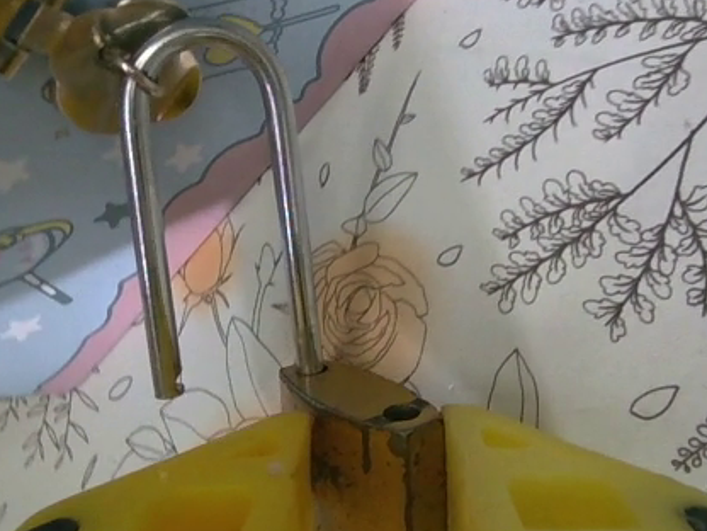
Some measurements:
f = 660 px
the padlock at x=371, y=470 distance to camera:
3.4 inches
